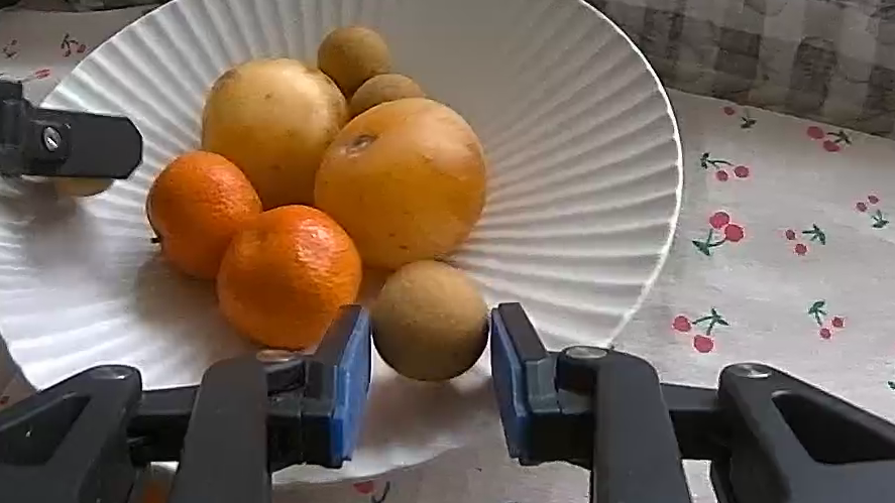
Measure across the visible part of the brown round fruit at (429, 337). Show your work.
True span: about 2.3 cm
Endpoints: (429, 261), (429, 380)
Span in pixels = 380 - 261 = 119 px
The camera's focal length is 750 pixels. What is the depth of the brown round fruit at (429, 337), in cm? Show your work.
Depth = focal length * true span / span in pixels = 750 * 2.3 / 119 = 14.5 cm
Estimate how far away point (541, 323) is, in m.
0.175
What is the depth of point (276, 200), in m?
0.228
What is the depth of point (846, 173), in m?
0.237
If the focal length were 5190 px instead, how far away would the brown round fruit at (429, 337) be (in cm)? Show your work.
Depth = focal length * true span / span in pixels = 5190 * 2.3 / 119 = 100.3 cm
